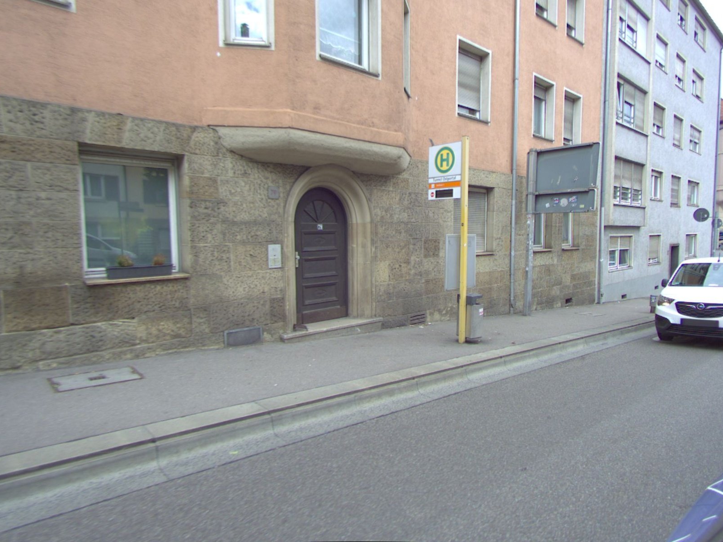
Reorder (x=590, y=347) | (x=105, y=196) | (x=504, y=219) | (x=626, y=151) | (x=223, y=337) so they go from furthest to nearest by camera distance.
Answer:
(x=626, y=151), (x=504, y=219), (x=590, y=347), (x=223, y=337), (x=105, y=196)

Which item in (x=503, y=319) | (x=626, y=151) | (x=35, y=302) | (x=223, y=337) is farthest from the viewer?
(x=626, y=151)

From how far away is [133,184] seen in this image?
5.79 meters

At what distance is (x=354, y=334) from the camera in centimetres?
772

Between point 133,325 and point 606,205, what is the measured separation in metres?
15.0

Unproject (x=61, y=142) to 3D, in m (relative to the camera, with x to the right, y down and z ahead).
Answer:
(-3.30, -1.36, 4.93)

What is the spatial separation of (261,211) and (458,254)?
10.6 ft

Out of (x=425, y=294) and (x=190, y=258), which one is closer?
(x=190, y=258)

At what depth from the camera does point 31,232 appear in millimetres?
4806

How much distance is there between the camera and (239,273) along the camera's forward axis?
21.1ft

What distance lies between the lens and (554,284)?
13.0 m

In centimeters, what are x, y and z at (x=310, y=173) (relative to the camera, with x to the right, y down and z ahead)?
(-81, -149, 712)

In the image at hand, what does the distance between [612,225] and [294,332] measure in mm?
13539

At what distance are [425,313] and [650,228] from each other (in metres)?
14.5

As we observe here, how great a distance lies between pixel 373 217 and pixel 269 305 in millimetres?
2480

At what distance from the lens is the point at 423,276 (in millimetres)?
9113

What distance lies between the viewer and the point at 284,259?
6.90 meters

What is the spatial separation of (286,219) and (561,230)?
9.40 m

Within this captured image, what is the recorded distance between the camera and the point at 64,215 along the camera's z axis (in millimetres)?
4978

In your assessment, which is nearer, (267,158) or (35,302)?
(35,302)

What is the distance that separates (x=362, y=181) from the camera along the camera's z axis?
785 centimetres

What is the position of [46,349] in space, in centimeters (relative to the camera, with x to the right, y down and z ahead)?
(-346, 83, 494)

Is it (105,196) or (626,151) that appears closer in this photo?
(105,196)
